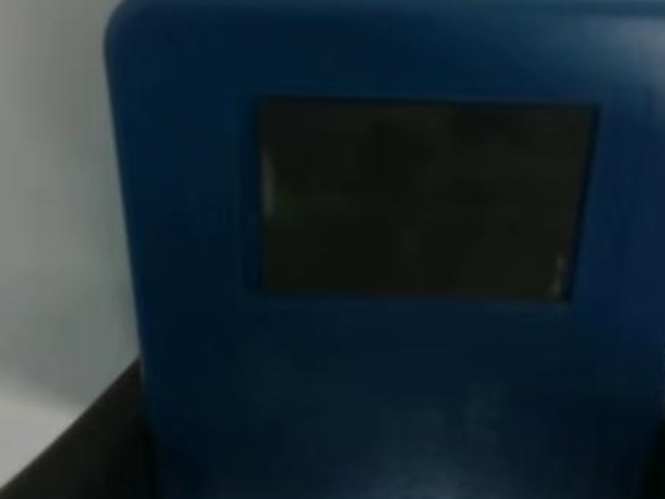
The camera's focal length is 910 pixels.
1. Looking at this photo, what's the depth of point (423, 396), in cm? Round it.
10cm
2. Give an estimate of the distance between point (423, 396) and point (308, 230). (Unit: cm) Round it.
2cm
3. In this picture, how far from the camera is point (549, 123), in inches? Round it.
3in
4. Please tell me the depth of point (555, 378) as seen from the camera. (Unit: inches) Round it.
4in
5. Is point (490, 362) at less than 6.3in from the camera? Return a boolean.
true
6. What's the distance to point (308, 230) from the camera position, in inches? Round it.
3in
